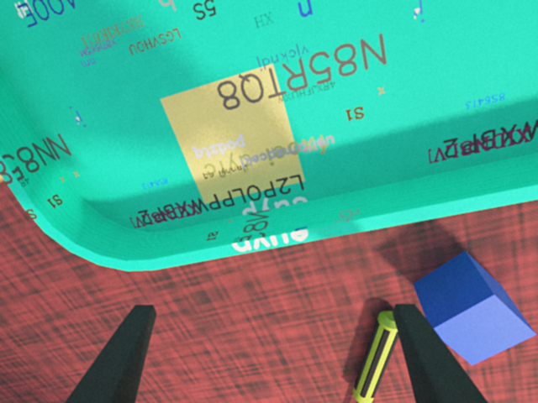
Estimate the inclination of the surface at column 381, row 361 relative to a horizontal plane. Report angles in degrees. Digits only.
7

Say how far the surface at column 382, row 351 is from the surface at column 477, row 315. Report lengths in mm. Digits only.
62

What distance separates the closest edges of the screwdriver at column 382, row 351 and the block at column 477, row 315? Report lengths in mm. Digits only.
18

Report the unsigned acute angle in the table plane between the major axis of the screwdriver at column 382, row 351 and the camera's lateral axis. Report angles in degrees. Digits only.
84

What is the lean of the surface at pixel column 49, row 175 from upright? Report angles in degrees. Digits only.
0

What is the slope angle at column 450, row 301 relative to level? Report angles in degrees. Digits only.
90

